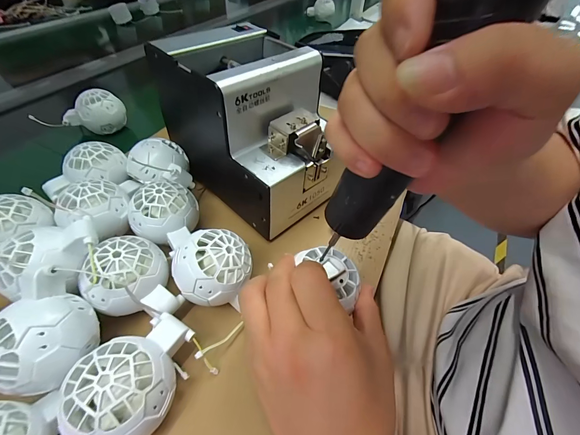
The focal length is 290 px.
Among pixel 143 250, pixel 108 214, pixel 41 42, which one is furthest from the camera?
pixel 41 42

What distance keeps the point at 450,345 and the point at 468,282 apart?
15.9 cm

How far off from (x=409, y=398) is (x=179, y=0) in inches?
54.12

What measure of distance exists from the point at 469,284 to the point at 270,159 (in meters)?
0.38

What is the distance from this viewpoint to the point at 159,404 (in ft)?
0.58

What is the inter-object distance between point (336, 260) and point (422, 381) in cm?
25.3

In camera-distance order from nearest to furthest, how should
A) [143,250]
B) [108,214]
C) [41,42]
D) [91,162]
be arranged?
[143,250], [108,214], [91,162], [41,42]

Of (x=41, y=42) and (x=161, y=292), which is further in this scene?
(x=41, y=42)

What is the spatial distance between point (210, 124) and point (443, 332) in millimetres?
371

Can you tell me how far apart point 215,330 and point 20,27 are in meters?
1.08

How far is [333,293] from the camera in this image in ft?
0.55

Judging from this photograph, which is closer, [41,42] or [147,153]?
[147,153]

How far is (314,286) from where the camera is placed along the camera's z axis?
166mm

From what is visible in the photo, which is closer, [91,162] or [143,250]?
[143,250]

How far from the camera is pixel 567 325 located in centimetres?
20.7

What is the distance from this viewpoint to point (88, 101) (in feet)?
1.34

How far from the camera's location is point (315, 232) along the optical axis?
0.33 m

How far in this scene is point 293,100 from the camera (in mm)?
295

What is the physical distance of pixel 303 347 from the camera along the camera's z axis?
15.5 centimetres

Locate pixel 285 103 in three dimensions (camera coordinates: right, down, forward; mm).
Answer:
(-4, -113, 287)

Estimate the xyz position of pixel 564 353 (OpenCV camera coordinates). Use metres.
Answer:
(0.187, 0.093, 0.197)

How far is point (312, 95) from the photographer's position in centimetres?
30.8

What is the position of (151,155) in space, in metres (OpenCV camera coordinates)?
(-0.146, -0.065, 0.304)
